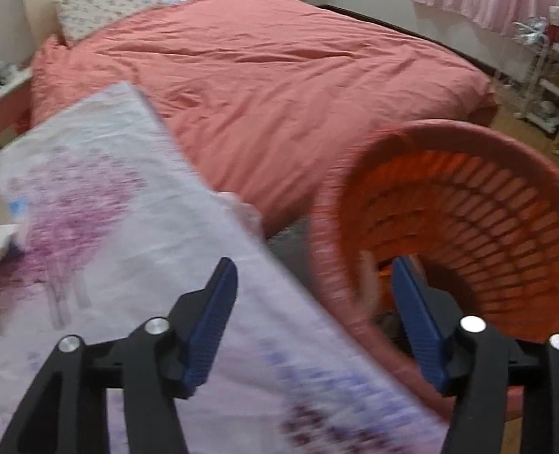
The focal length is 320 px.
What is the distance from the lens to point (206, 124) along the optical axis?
687 millimetres

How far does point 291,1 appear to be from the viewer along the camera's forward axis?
1370 mm

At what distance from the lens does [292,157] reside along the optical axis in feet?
1.989

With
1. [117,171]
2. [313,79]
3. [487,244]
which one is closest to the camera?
[117,171]

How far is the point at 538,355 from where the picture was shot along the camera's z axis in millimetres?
60

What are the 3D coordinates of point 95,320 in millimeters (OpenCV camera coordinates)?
(-115, 61, 169)

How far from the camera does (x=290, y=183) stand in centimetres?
58.1

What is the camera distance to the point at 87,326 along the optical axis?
0.166 m

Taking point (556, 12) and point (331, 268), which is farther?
point (556, 12)

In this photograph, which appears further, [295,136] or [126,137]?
[295,136]

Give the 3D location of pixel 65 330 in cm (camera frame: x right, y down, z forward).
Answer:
(-13.9, 7.1, 16.4)

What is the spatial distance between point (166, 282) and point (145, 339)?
113 millimetres

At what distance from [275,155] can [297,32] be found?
75.8 centimetres

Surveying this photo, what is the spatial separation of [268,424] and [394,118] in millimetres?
707

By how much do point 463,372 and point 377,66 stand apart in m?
0.963

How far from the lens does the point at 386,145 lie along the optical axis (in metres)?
0.269

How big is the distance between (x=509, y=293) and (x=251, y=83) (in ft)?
2.572

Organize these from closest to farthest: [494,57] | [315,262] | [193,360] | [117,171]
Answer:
[193,360] < [315,262] < [117,171] < [494,57]

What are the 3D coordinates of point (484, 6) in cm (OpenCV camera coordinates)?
(133.4, -143.3, 139.2)

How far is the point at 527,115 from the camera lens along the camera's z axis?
1.367 meters

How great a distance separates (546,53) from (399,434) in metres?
1.986

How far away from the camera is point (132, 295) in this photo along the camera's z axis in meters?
0.178

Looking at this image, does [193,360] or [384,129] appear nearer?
[193,360]
